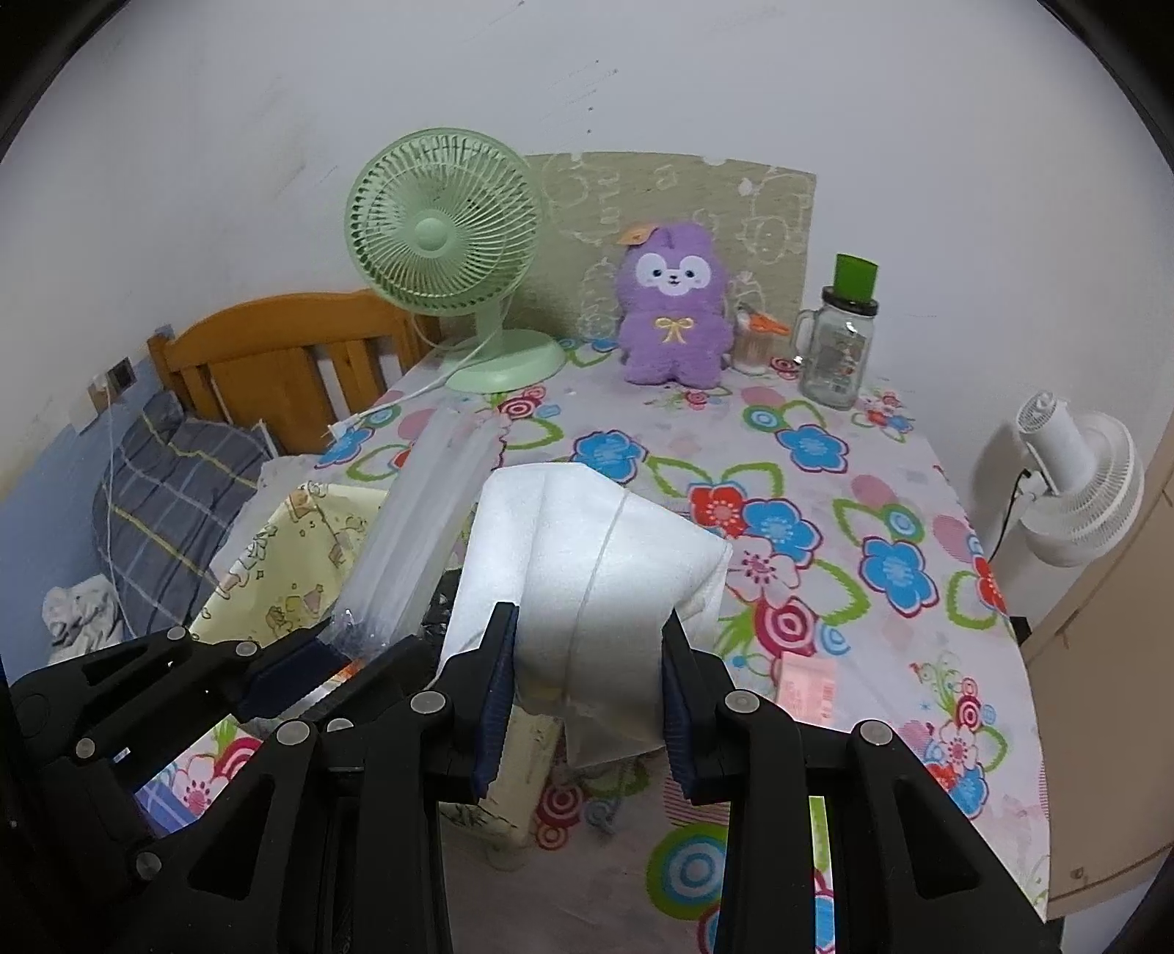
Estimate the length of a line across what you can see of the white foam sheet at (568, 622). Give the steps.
True size ≈ 6.5 cm
Opposite edges: (525, 709), (633, 494)
Apparent size = √((633 - 525)² + (709 - 494)²) = 241 px
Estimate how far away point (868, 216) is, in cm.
43.1
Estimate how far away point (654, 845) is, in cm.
18.5
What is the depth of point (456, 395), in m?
0.538
